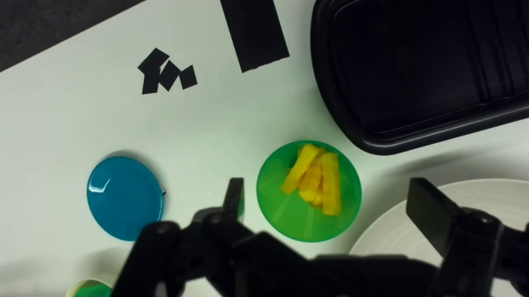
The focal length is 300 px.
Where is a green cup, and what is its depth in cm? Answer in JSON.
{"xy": [279, 206], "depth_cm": 25.0}
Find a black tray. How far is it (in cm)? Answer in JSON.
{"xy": [413, 82], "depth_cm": 26.8}
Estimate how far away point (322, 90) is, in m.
0.259
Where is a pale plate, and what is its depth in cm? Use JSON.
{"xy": [487, 198], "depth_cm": 25.3}
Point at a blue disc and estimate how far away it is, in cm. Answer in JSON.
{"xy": [123, 198], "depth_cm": 34.4}
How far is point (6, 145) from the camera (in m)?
0.378
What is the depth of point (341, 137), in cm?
28.9
